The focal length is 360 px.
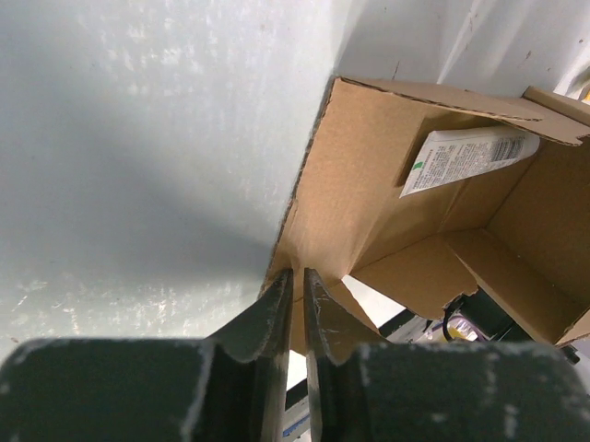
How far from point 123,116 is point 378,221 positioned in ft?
0.422

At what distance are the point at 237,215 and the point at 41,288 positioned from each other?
52mm

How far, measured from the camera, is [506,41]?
15.1 centimetres

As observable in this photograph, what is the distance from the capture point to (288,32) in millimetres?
82

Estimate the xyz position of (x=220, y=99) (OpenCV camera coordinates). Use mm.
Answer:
(-18, -28, 82)

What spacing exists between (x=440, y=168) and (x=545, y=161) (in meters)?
0.096

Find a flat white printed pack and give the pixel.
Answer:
[470, 157]

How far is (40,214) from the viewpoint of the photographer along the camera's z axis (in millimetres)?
71

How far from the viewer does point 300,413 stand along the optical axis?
343mm

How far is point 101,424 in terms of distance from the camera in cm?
3.0

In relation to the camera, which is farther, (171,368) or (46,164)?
(46,164)

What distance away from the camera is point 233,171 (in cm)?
9.8

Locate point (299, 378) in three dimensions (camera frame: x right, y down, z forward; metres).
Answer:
(0.001, 0.117, 0.272)

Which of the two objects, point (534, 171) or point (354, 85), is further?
point (534, 171)

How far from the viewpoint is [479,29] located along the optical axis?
0.131 metres

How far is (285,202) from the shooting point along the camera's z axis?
0.398 ft

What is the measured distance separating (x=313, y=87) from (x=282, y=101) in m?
0.010
